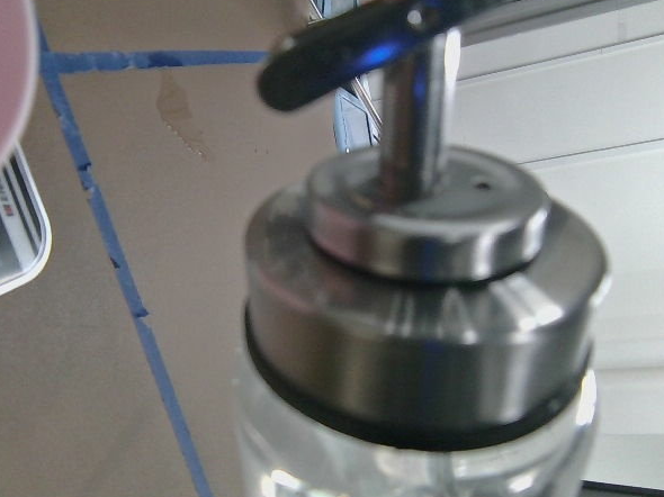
camera to pixel column 235, row 163 distance pls
A: 38.8 cm
B: 21.2 cm
C: 71.0 cm
A
How far back from the lens is pixel column 206, row 362?
A: 32.1 cm
B: 54.6 cm
A
What's the camera depth reading for pixel column 232, row 207?
A: 9.7 cm
B: 37.6 cm
C: 19.1 cm
B
By how much does the camera's distance to pixel column 225, row 244 exceed its distance to pixel column 404, row 439?
A: 20.4 cm
B: 13.6 cm
C: 30.6 cm
B
